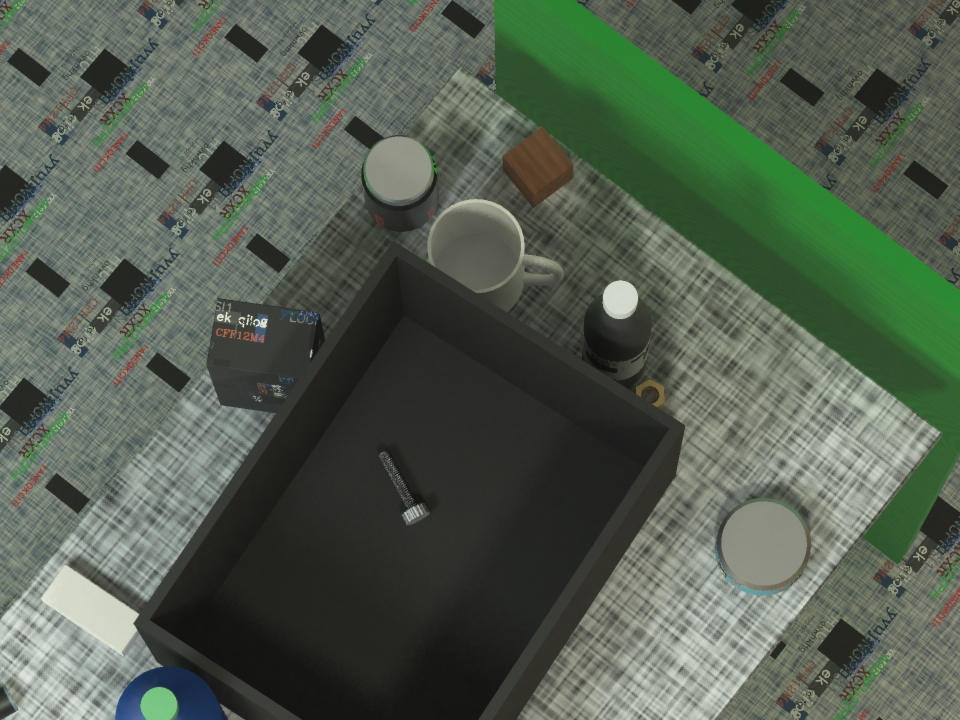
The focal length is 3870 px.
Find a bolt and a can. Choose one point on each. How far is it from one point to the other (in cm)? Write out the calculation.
Bolt: pixel (402, 489), depth ≈ 350.9 cm
Can: pixel (762, 546), depth ≈ 347.7 cm
Gap in the image plane ≈ 32.8 cm
Depth gap = 350.9 - 347.7 = 3.2 cm
Total distance = sqrt(gap in the image plane^2 + depth gap^2) = sqrt(32.8^2 + 3.2^2) = 33.0 cm
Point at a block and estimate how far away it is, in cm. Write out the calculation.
Location: (538, 167)
Opposite edges: (520, 143), (555, 190)
Apparent size = sqrt((555 - 520)^2 + (190 - 143)^2) = 59 px
True size ≈ 5.4 cm
Distance from the camera = focal length * true size / apparent size = 3870 * 5.4 / 59 = 354.2 cm
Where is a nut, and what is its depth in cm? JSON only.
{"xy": [654, 387], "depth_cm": 353.5}
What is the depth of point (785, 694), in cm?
442.3
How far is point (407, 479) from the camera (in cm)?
352.8
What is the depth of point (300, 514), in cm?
352.1
